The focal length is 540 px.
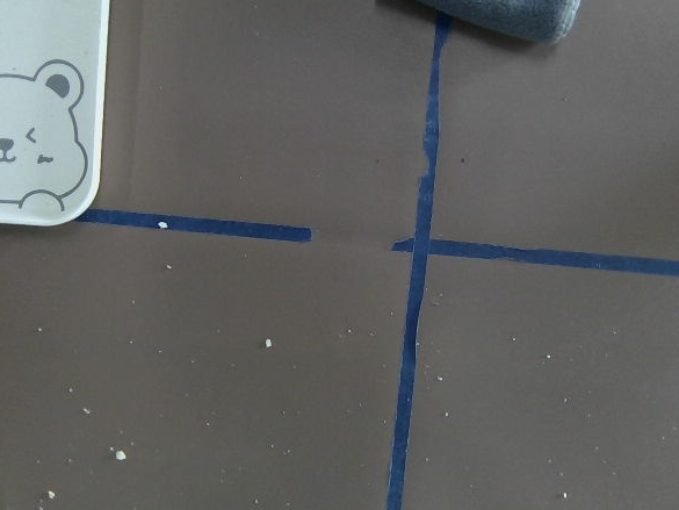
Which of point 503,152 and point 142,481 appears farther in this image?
point 142,481

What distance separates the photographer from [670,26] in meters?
0.334

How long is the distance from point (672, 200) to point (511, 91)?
0.123 m

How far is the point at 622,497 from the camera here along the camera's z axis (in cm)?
34.5

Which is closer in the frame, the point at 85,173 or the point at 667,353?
the point at 667,353

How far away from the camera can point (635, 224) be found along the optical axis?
33.9 centimetres

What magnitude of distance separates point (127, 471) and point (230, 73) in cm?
27.8

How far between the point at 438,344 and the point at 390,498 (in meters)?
0.107

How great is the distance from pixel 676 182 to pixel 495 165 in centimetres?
11.3

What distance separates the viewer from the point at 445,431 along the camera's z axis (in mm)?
352

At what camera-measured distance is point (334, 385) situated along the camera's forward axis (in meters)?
0.356

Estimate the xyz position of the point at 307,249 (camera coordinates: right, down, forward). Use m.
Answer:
(-0.021, -0.004, 0.355)

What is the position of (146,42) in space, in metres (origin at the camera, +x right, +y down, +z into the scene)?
(-0.129, -0.143, 0.359)

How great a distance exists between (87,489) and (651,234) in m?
0.411

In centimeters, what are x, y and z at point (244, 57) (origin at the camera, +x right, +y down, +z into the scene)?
(-6.3, -13.1, 35.4)

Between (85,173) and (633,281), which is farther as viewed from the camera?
(85,173)

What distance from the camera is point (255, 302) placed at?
1.177ft

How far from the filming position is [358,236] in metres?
0.352

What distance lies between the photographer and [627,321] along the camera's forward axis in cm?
34.1

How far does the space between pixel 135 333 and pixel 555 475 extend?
0.960 feet

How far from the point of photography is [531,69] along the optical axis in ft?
1.119
